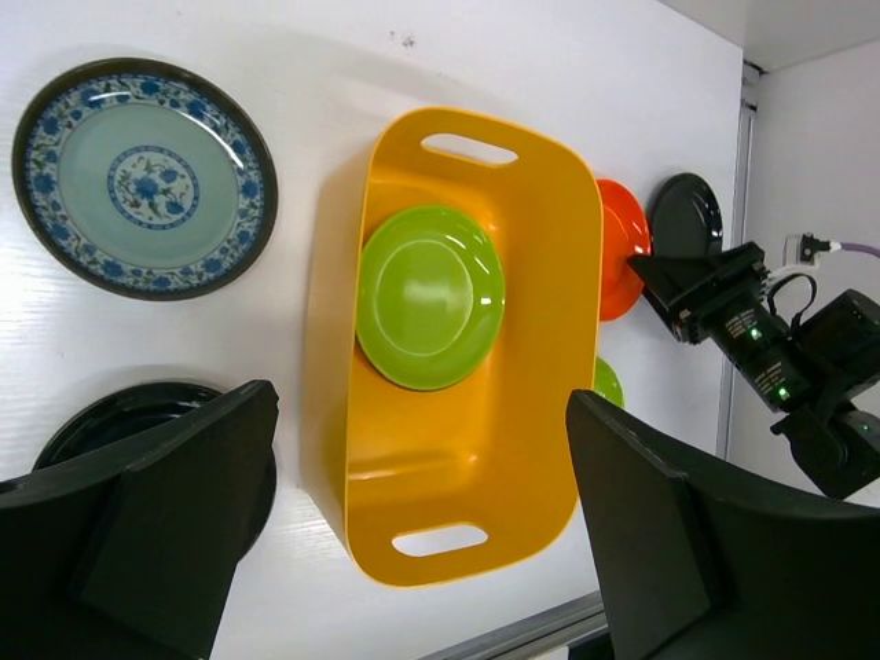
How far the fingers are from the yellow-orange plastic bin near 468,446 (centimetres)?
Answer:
37.2 cm
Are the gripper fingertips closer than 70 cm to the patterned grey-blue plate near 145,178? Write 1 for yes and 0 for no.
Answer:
1
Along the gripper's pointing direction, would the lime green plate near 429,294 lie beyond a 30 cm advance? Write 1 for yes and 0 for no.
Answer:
0
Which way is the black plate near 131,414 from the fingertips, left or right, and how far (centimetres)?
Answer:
19.3 cm to the left
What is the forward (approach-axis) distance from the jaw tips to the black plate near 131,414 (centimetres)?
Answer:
9.5 cm
